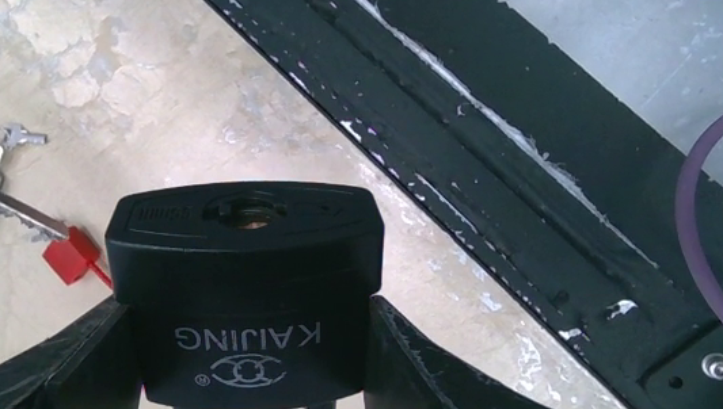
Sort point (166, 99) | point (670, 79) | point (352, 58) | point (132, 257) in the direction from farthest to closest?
point (166, 99) → point (352, 58) → point (670, 79) → point (132, 257)

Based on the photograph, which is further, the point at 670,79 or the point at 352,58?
the point at 352,58

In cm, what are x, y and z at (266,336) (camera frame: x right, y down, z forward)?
(-2.0, 2.7, 11.9)

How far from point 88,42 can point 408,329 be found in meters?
0.384

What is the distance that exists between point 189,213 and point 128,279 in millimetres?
18

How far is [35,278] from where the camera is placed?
1.421 feet

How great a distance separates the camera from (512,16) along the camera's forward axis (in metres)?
0.326

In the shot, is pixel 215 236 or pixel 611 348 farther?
pixel 611 348

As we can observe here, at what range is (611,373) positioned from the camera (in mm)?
330

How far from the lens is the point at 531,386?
34.4 centimetres

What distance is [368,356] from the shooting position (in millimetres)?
130

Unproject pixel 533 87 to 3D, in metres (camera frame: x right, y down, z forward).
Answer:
(0.090, -0.062, 0.325)

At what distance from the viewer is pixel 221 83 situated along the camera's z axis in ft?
1.250

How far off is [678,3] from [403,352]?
279 millimetres

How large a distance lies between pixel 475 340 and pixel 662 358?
9.4cm

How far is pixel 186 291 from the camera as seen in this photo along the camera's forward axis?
11.2 centimetres

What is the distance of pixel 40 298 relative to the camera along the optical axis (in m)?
0.433

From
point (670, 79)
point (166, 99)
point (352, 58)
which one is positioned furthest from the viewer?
point (166, 99)

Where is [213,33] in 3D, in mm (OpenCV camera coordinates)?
(-99, -114, 380)

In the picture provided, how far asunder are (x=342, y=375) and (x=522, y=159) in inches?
9.08

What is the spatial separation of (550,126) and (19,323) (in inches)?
16.41

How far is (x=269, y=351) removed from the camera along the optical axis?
0.397 feet
